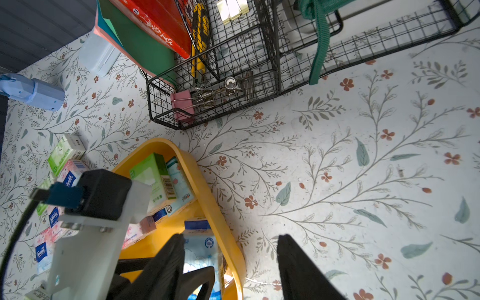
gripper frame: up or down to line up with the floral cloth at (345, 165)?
down
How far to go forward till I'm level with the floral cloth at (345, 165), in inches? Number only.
5.2
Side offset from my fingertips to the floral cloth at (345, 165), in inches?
right 6.0
